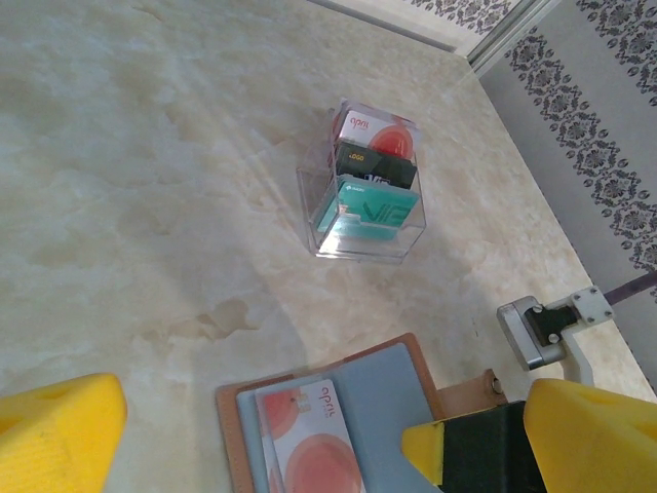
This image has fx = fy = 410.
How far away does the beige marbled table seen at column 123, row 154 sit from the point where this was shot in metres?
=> 0.304
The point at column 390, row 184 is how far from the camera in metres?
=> 0.383
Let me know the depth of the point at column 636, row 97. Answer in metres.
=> 0.621
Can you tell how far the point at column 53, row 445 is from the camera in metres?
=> 0.071
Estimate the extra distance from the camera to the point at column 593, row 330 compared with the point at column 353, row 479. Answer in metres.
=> 0.290
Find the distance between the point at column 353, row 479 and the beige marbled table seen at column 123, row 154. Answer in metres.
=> 0.283
